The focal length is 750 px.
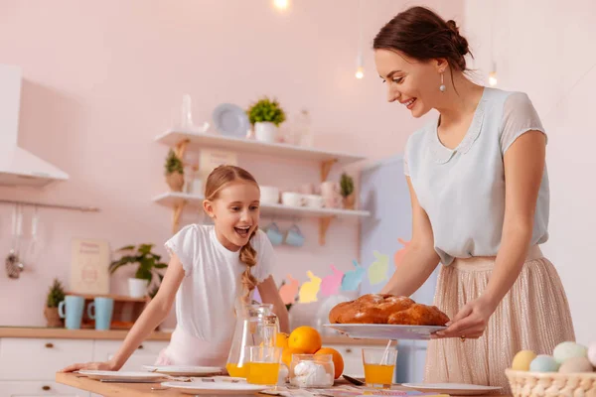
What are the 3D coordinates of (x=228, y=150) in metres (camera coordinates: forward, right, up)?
(3.85, -0.35, 0.25)

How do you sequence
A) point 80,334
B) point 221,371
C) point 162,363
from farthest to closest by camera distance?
point 80,334 > point 162,363 > point 221,371

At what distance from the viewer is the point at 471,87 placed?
162 centimetres

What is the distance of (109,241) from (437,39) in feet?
7.79

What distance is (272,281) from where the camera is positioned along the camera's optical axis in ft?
7.30

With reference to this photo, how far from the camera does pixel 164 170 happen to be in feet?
12.2

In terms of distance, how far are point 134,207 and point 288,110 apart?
99 centimetres

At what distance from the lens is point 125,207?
3.62m

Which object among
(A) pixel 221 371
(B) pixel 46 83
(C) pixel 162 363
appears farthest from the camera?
(B) pixel 46 83

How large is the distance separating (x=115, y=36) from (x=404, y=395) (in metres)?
2.94

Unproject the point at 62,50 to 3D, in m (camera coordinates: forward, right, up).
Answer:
(3.56, -1.12, 0.71)

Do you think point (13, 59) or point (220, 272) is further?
point (13, 59)

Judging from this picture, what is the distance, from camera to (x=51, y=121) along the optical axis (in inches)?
138

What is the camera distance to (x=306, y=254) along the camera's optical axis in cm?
400

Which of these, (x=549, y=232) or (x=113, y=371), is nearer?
(x=113, y=371)

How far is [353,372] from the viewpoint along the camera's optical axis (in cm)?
344

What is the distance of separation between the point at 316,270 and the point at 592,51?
173cm

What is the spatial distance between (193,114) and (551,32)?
1803 millimetres

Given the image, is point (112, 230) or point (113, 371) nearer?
point (113, 371)

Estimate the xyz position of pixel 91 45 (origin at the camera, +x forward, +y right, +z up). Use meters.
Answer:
(3.62, -0.99, 0.74)

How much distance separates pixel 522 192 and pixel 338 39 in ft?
9.70

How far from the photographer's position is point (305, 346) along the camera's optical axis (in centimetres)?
147

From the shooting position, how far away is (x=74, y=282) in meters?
3.41
